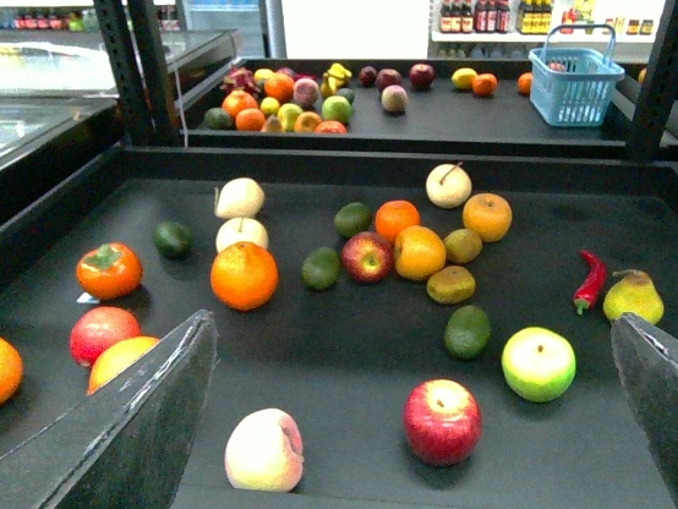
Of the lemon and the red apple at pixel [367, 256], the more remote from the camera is the lemon.
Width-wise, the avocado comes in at 6 cm.
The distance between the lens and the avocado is 62 cm.
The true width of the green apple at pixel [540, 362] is 8 cm.
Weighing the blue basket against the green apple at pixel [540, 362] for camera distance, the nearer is the green apple.
